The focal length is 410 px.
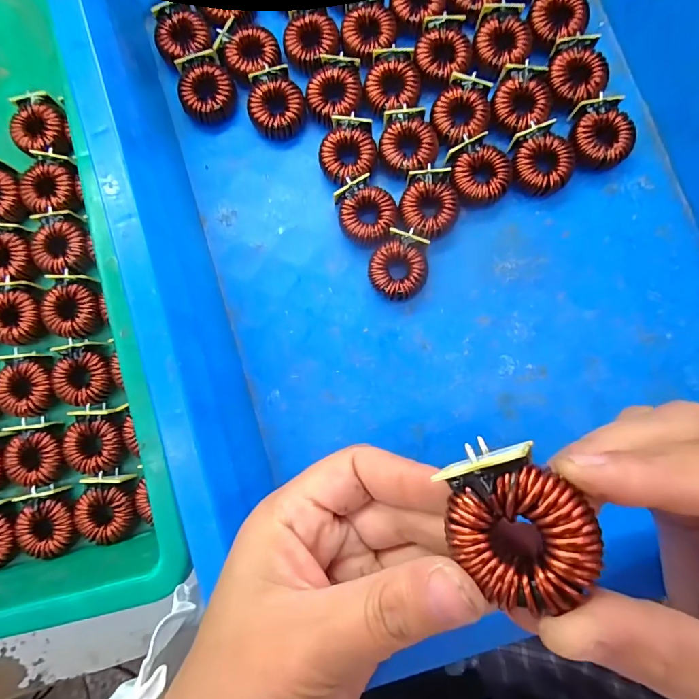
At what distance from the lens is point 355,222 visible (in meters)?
0.26

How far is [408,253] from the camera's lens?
0.25 m

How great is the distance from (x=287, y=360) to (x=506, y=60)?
23.5 centimetres

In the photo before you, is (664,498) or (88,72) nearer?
(664,498)

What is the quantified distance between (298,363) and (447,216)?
131 mm

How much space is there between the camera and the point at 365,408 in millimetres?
260

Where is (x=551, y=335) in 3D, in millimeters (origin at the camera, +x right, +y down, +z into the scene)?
(127, -9, 258)

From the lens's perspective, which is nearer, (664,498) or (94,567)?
(664,498)

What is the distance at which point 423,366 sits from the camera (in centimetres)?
26.2

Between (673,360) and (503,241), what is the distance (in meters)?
0.13

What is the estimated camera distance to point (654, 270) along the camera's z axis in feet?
0.84

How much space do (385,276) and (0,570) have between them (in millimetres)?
295

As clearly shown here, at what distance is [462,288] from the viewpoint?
26.5cm

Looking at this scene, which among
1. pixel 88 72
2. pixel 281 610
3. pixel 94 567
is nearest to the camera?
pixel 281 610

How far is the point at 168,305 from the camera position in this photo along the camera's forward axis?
186 millimetres

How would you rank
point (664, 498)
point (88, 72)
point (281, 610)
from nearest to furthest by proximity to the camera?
1. point (664, 498)
2. point (281, 610)
3. point (88, 72)

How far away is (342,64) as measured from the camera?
266 mm

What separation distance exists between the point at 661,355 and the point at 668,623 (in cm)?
20.1

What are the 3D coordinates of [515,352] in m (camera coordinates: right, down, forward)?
(0.104, 0.002, 0.259)

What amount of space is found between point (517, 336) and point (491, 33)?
19.4 cm

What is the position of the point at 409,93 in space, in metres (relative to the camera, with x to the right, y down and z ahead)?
(0.038, -0.163, 0.263)

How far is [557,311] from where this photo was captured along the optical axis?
0.852ft

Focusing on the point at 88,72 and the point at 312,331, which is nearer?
the point at 88,72
